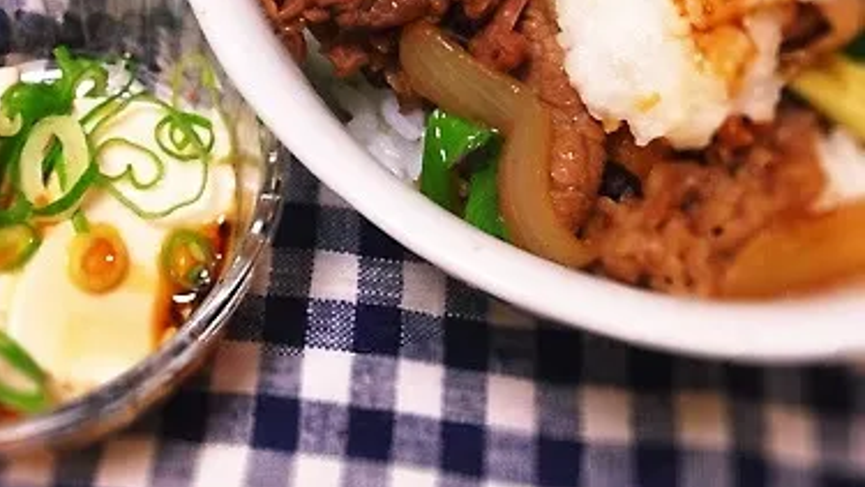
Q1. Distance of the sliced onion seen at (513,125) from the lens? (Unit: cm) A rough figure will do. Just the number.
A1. 38

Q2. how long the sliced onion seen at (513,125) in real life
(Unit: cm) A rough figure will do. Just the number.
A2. 5

